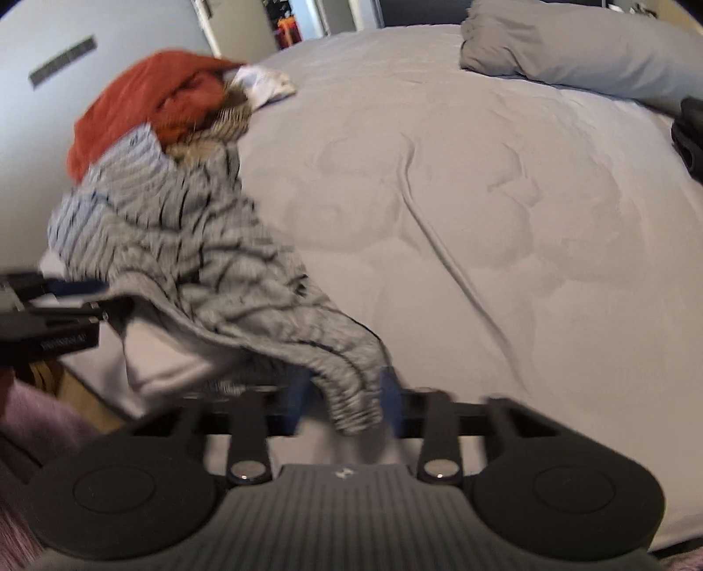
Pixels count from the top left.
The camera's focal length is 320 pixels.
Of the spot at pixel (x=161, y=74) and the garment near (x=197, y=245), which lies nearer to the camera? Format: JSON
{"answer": "garment near (x=197, y=245)"}
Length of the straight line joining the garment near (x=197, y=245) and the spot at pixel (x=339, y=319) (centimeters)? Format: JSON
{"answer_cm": 14.2}
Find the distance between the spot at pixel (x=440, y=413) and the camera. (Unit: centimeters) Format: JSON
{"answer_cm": 8.1}
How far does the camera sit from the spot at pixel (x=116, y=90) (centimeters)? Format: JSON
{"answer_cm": 46.6}
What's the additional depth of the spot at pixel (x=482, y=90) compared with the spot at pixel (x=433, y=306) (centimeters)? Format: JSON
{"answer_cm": 23.9}
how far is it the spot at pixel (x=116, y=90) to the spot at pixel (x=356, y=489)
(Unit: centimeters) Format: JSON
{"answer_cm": 79.3}
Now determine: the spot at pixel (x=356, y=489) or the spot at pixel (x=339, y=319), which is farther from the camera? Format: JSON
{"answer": "spot at pixel (x=339, y=319)"}
